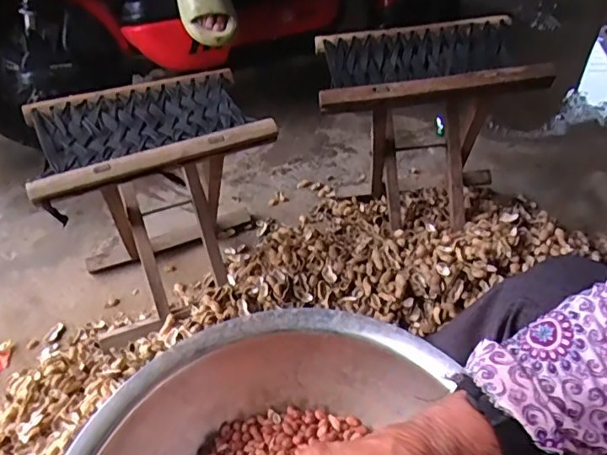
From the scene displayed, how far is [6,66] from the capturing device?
3.414 ft

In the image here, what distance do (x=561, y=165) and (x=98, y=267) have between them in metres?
0.928

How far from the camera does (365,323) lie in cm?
60.1

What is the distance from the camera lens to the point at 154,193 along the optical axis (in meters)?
1.110

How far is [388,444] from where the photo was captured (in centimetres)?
30.3

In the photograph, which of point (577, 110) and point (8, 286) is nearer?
point (8, 286)

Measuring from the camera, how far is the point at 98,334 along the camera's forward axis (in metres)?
0.849

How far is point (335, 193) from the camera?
105.7 centimetres

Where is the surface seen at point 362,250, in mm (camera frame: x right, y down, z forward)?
(97, 38, 845)

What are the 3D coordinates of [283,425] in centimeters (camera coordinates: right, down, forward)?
(-2.5, 24.6, 64.1)

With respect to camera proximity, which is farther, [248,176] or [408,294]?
[248,176]

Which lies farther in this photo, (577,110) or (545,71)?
(577,110)

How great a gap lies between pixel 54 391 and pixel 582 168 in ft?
3.344

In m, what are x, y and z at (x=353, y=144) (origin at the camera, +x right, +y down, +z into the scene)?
(0.116, -0.192, 1.196)

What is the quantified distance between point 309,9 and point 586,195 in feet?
2.207

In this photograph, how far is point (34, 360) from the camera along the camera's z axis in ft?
2.690

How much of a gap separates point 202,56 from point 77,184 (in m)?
0.570

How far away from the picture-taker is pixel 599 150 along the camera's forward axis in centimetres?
105.3

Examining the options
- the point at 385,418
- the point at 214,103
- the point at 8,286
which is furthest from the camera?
the point at 8,286

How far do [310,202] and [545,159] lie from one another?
1.623ft

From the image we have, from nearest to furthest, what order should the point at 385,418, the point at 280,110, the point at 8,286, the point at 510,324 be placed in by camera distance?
the point at 510,324 → the point at 385,418 → the point at 8,286 → the point at 280,110

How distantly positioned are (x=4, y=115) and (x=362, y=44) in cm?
77.7

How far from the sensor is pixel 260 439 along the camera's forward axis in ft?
2.091
